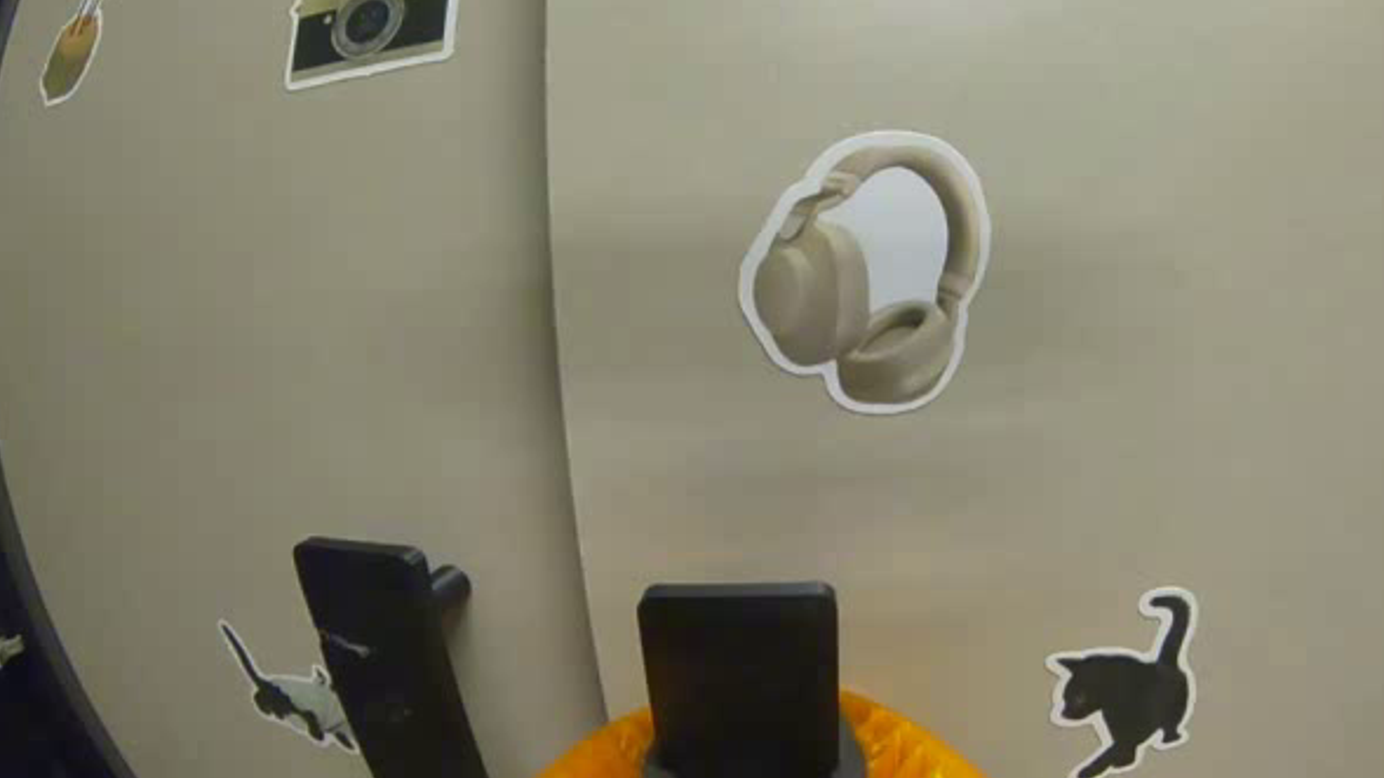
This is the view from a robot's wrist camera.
Exceeds 2 cm in width: the headphone sticker near (884, 353)?
Yes

What's the camera's distance to the headphone sticker near (884, 353)? A rough figure will do.
~13 cm

